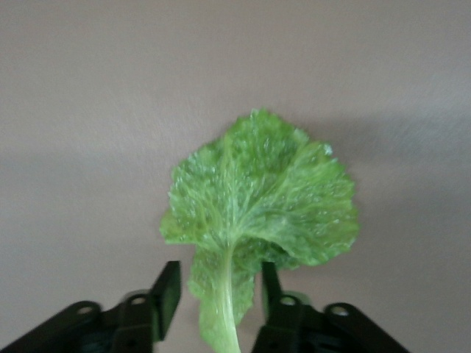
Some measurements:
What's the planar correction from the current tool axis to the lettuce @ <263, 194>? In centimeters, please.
The gripper should go 2.7 cm right and 5.0 cm up.
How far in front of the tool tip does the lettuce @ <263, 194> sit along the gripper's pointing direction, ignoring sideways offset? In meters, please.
About 0.028 m, forward only.
